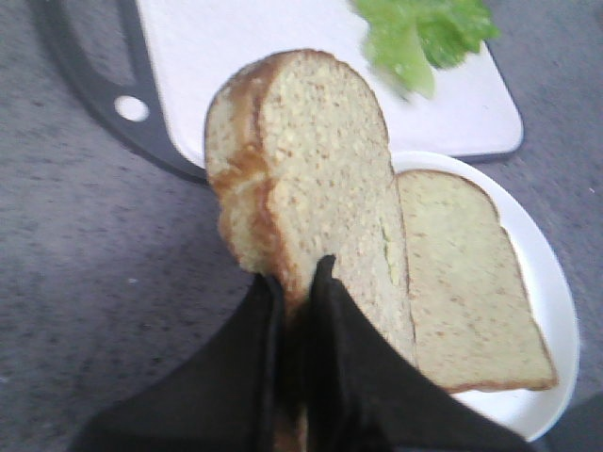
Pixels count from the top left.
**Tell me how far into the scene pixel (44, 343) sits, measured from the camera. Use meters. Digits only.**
0.210

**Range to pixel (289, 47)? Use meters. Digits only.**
0.343

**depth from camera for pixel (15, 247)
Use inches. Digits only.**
8.7

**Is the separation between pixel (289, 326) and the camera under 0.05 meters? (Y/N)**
N.

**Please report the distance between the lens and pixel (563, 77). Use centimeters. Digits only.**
47.9

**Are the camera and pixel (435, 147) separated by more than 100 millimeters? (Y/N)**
Y.

